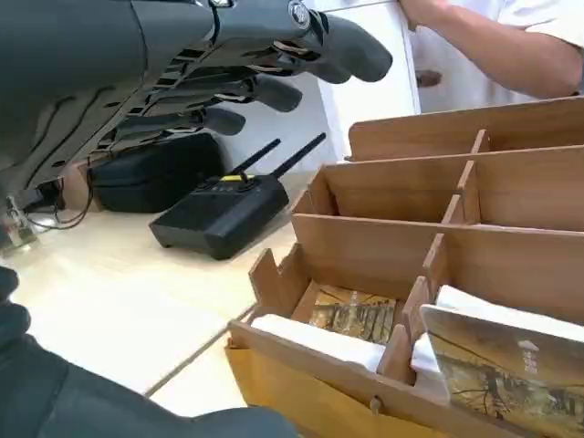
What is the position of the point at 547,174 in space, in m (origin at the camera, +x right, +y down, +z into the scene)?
(0.137, -0.024, 0.215)

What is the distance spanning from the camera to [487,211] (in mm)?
245

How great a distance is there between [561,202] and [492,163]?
0.041 m

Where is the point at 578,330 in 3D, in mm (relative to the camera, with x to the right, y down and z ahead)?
(129, 50, 180)

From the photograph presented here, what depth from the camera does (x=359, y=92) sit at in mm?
523

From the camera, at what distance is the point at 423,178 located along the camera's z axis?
258 mm

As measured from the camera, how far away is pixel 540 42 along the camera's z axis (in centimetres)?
62.0

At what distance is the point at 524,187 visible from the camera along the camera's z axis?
0.225 m

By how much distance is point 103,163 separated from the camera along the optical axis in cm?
96.8

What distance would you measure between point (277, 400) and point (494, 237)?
5.90 inches

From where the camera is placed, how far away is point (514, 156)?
0.220 m

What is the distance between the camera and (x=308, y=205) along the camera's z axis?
29.6 cm

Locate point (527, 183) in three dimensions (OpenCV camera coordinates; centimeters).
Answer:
(13.1, -2.0, 22.3)

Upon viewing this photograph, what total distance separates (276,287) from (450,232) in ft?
0.396

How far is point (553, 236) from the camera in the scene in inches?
7.04
